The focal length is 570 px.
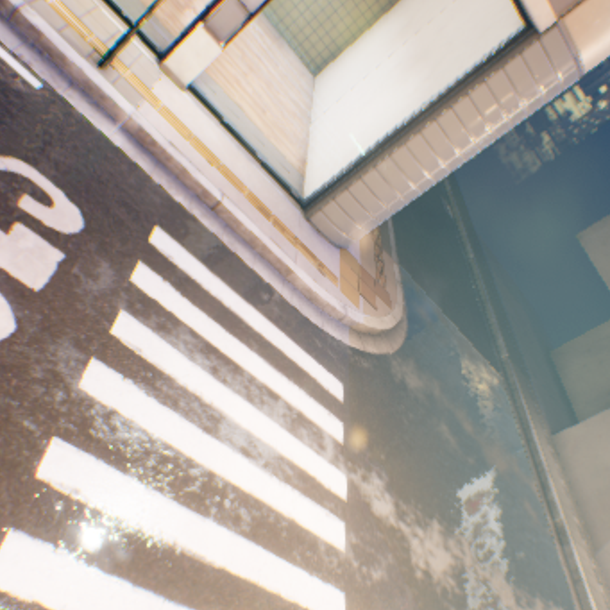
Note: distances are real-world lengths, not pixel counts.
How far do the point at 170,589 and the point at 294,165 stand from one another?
797cm

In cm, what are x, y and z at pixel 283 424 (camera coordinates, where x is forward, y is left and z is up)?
(624, 21, -133)

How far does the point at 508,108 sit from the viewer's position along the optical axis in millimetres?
8299

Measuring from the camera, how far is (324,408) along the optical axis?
7.10 metres

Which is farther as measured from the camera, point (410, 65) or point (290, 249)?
point (410, 65)

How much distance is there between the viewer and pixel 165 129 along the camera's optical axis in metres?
7.47

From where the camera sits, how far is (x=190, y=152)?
764 cm

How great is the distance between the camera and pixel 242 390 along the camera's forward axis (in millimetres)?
6028

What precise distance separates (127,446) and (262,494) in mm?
1447

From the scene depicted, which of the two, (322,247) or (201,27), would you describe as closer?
(201,27)

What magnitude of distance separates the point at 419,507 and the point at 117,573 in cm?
479

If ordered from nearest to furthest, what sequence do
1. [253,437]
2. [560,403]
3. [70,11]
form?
[253,437]
[70,11]
[560,403]

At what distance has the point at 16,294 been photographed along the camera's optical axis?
4585 mm

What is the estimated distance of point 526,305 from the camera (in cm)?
2571

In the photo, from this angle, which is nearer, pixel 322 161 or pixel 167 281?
pixel 167 281

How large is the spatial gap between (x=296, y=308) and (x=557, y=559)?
309 inches

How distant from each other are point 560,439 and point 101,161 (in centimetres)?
1367

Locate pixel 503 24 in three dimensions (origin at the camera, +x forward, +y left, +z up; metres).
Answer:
(8.72, -3.02, 4.18)

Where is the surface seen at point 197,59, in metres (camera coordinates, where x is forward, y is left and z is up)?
(8.23, 1.39, 3.27)

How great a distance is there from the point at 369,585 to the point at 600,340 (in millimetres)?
19508

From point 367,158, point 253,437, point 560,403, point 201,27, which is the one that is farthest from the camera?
point 560,403

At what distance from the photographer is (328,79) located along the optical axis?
14519 millimetres

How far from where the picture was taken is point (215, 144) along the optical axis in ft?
27.5
